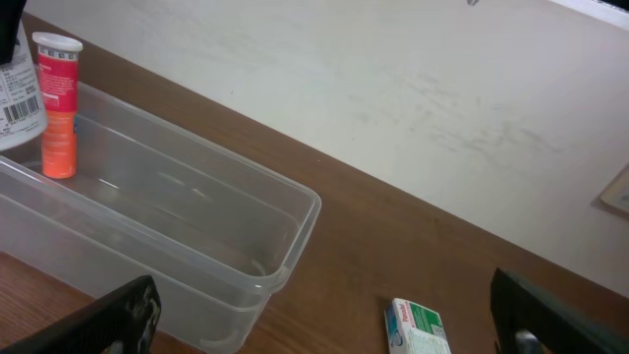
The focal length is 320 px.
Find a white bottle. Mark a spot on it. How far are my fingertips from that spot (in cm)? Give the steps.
Where the fingertips would meet: pixel (311, 292), depth ≈ 9.5 cm
White bottle: pixel (23, 111), depth ≈ 24.0 cm
Ahead = object depth − fingertip depth = 24.0 − 9.5 = 14.5 cm
Right of the fingertips ≈ -21.9 cm
Down from the fingertips ≈ -8.4 cm
Straight-line distance = √(ahead² + right² + down²) = √(14.5² + (-21.9)² + (-8.4)²) = 27.6 cm
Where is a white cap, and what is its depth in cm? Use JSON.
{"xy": [53, 40], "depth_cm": 27.0}
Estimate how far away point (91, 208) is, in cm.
19.4
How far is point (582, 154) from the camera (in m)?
0.543
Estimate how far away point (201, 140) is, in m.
0.304
